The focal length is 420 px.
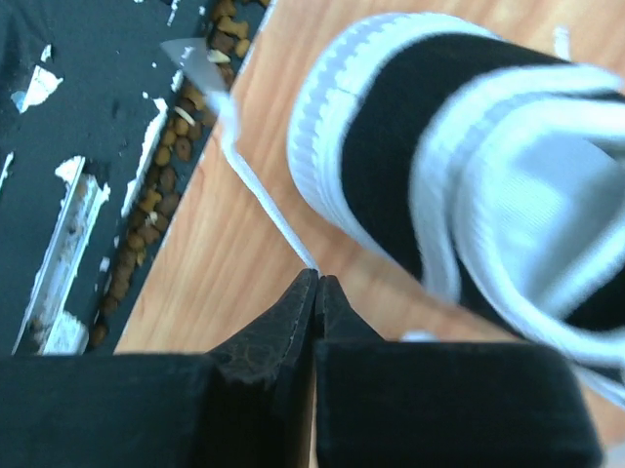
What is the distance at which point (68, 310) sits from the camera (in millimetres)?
160

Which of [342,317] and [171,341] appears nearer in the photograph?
[342,317]

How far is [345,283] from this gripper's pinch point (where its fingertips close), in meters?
0.025

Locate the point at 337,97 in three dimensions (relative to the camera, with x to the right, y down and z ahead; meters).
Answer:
(0.007, -0.036, 0.110)

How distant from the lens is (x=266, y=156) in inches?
5.98

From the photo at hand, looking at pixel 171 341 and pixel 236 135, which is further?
pixel 171 341

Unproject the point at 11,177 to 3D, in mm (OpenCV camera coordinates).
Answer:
(-99, -19, 142)

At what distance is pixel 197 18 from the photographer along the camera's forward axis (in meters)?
0.136

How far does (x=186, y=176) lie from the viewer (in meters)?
0.152

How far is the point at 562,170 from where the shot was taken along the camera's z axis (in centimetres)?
11.0

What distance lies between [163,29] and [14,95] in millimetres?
51

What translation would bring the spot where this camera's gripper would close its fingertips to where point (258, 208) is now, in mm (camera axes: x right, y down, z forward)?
(-22, -27, 8)

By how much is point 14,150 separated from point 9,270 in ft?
0.140

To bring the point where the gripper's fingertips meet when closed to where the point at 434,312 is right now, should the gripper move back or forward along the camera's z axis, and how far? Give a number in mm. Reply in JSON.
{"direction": "forward", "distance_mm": 33}

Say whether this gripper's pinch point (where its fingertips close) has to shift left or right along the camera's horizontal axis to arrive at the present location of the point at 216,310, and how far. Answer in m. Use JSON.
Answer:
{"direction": "left", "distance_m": 0.040}

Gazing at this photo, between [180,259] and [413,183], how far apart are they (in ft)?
0.341

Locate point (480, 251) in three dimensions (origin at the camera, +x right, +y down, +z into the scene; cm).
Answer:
(3.3, 0.3, 8.0)

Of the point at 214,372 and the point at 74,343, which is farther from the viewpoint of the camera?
the point at 74,343

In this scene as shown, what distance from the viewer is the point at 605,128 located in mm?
78

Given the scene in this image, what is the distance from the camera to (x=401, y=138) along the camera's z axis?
9.2cm

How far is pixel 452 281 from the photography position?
9.5 cm

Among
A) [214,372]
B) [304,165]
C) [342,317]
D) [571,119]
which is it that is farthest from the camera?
[304,165]

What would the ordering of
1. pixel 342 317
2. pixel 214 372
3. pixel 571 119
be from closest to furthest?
pixel 214 372 → pixel 571 119 → pixel 342 317

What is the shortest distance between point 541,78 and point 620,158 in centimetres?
4.5

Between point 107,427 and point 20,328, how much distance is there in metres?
0.158

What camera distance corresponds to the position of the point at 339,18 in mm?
141

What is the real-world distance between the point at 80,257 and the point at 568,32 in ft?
0.656
